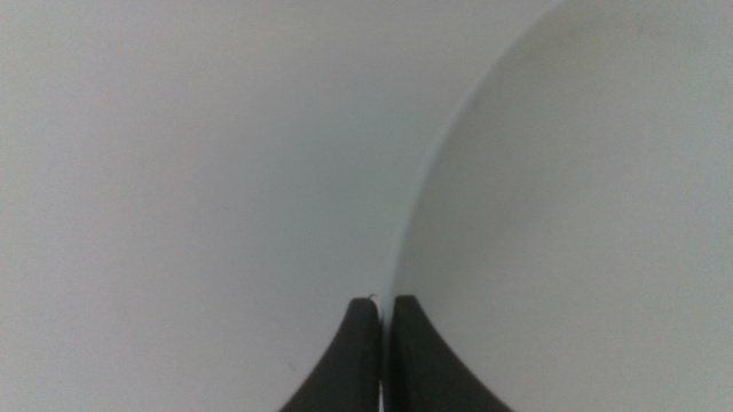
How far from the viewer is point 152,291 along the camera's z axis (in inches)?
7.39

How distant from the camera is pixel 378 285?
0.194m

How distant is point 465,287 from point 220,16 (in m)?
0.127

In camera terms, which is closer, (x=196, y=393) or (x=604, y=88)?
(x=604, y=88)

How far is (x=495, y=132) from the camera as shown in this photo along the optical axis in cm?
15.3

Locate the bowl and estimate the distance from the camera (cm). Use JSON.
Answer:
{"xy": [573, 229], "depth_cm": 16.1}

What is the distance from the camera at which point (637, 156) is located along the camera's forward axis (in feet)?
0.541

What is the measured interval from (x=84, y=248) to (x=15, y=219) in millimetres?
25

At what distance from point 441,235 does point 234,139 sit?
0.086 meters

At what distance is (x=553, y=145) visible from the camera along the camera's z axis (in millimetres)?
158

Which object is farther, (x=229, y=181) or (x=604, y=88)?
(x=229, y=181)

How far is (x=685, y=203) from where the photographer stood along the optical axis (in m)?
0.170

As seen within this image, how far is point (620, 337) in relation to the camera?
0.167m

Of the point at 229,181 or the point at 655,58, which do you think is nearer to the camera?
the point at 655,58

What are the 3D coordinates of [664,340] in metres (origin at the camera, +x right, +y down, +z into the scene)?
(0.096, 0.043, 0.171)

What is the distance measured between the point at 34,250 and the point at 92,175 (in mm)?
33

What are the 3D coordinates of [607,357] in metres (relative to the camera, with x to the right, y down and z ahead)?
(0.075, 0.048, 0.166)

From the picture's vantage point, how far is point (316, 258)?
0.192 meters
